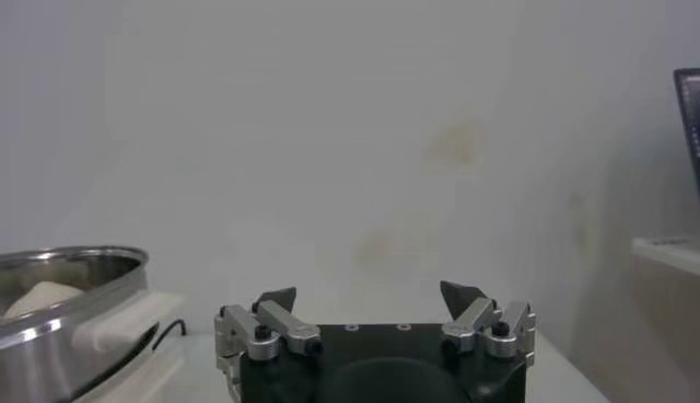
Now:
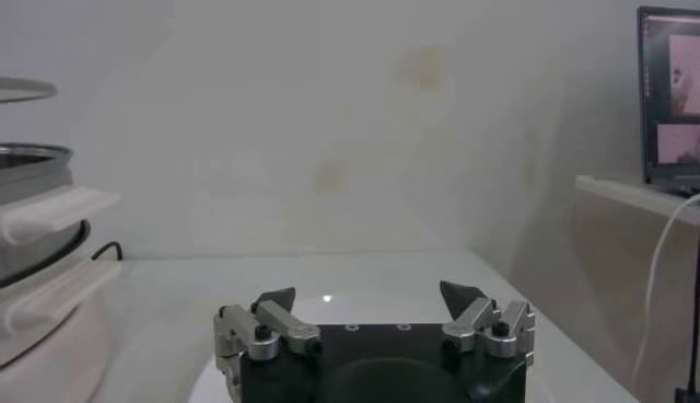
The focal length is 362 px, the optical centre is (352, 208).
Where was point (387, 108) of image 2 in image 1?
[425, 184]
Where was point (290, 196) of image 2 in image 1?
[336, 272]
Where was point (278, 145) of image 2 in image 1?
[323, 224]
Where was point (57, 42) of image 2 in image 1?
[141, 151]
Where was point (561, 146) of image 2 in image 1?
[612, 208]
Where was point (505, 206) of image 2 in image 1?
[557, 272]
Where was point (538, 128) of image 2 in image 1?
[583, 192]
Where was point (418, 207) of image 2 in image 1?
[463, 277]
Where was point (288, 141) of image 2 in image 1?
[332, 221]
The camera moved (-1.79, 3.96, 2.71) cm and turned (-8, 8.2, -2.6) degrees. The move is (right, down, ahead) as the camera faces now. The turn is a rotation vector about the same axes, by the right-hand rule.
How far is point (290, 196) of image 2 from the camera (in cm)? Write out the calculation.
Same point in image 1: (336, 272)
Lens distortion: small
Corrected for the turn = (336, 272) rotated by (8, -8.2, 2.6) degrees = (282, 219)
Shift in y = 219 - 196 = 23 px
Pixels from centre = 219 - 208 = 11 px
Depth = (focal length * move down - pixels from centre * move ahead) / shift = (362 * 3.96 - 11 * 2.71) / 23 = (1433.52 - 29.81) / 23 = 1403.71 / 23 = 61.0 cm
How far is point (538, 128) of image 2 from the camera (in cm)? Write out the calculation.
Same point in image 1: (583, 192)
Lens distortion: small
Corrected for the turn = (583, 192) rotated by (8, -8.2, 2.6) degrees = (520, 153)
Shift in y = 153 - 128 = 25 px
Pixels from centre = 153 - 208 = -55 px
Depth = (focal length * move down - pixels from centre * move ahead) / shift = (362 * 3.96 - (-55) * 2.71) / 25 = (1433.52 - (-149.05)) / 25 = 1582.57 / 25 = 63.3 cm
